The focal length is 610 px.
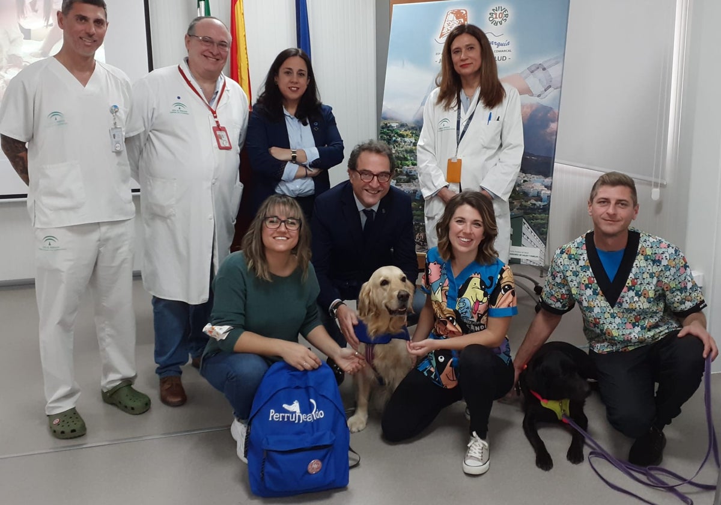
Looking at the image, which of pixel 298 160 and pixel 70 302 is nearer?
pixel 70 302

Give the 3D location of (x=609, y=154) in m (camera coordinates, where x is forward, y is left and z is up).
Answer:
(3.75, -1.52, 0.60)

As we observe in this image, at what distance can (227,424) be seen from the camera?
2551 mm

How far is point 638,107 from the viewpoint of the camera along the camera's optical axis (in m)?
3.42

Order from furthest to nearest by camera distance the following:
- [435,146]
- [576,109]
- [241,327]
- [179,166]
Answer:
1. [576,109]
2. [435,146]
3. [179,166]
4. [241,327]

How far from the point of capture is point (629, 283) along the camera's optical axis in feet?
7.27

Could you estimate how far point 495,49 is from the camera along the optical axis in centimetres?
385

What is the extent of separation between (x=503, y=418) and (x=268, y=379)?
41.8 inches

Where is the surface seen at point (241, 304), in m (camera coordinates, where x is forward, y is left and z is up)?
(2.16, 0.42, -0.18)

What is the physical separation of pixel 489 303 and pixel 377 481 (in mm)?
749

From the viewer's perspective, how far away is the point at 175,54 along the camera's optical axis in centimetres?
469

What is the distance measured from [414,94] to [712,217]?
1981 mm

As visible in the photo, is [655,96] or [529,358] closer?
[529,358]

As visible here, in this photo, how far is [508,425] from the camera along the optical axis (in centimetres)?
247

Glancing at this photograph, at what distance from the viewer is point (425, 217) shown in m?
3.24

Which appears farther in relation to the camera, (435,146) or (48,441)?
(435,146)

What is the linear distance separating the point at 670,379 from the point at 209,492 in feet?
5.35

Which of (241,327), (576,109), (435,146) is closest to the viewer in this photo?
(241,327)

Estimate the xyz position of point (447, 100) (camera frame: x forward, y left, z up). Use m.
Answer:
(3.09, -0.44, 0.77)

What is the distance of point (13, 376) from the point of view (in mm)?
3084

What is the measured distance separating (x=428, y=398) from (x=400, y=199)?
88 centimetres

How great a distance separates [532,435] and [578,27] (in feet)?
9.77

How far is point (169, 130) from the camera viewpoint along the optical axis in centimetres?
260
